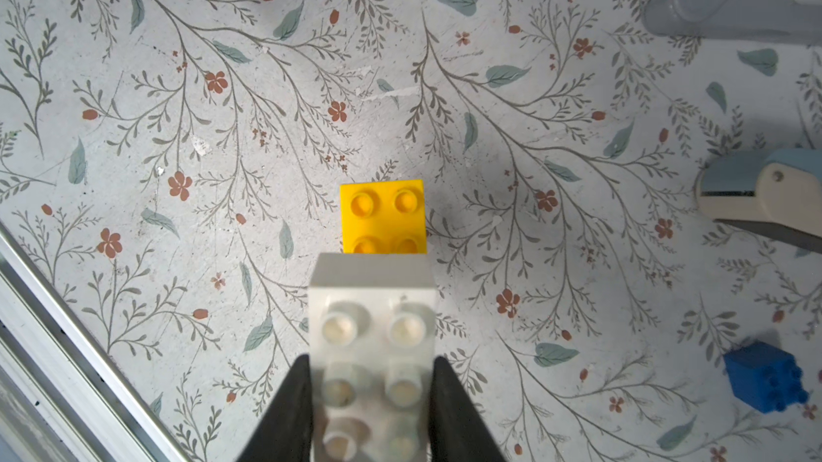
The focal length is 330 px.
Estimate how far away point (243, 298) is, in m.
0.24
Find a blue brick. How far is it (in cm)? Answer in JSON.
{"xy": [765, 373], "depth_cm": 23.1}
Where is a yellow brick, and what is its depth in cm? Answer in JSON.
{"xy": [380, 207], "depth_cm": 12.6}
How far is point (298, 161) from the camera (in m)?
0.24
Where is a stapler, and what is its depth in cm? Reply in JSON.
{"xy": [745, 198], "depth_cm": 21.2}
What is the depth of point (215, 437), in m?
0.24
